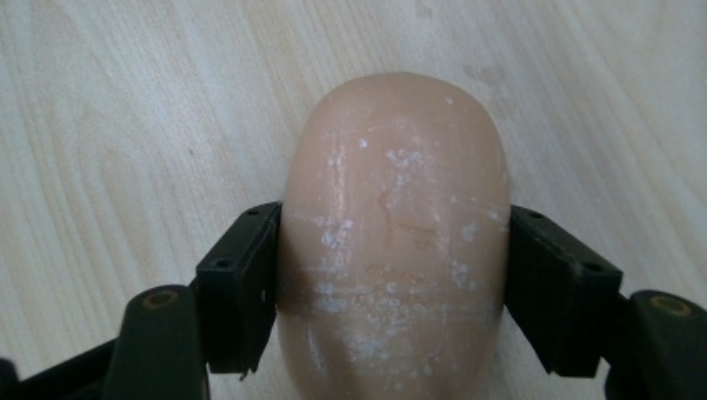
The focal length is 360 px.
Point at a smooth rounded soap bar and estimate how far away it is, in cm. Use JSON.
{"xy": [394, 229], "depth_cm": 7.3}
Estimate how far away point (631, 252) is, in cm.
11.3
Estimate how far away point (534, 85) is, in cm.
11.3
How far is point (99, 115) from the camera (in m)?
0.113
